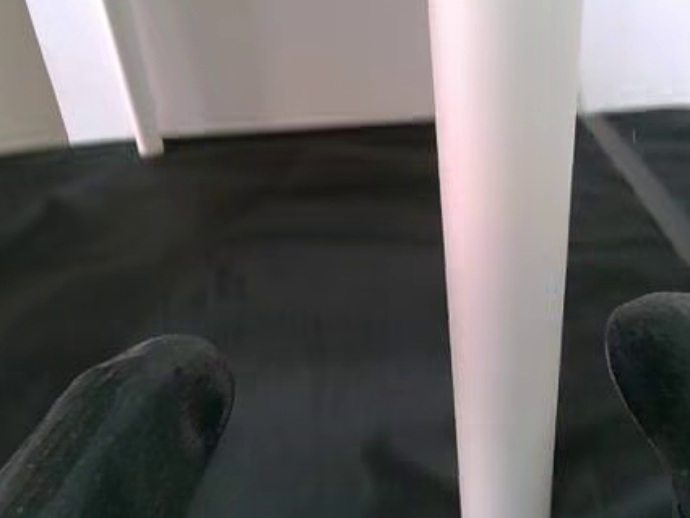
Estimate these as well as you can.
which nearer the point at x=666, y=320 vs the point at x=502, y=359: the point at x=666, y=320
true distance the point at x=479, y=145 to the point at x=513, y=388: 0.064 m
d(the point at x=479, y=470, the point at x=549, y=187): 0.080 m
est. distance the point at x=666, y=320 to the point at x=470, y=332: 0.083 m
estimated depth of the point at x=479, y=470: 0.178 m
the point at x=513, y=388 depth value: 0.167 m
lens-to-point at x=470, y=332 distance: 0.166 m
distance camera to the point at x=479, y=145: 0.146 m
